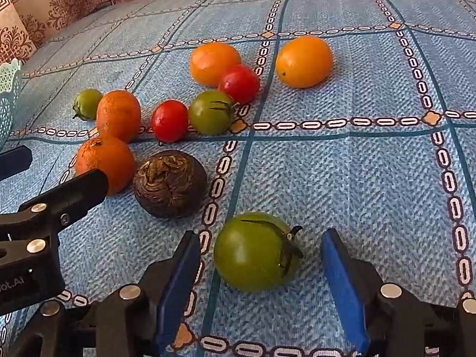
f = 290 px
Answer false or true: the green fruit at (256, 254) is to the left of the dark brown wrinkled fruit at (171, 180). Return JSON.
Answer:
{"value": "false"}
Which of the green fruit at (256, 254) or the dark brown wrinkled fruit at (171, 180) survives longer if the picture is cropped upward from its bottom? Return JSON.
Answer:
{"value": "the dark brown wrinkled fruit"}
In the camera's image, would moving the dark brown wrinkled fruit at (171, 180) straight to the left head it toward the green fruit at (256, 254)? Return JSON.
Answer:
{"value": "no"}
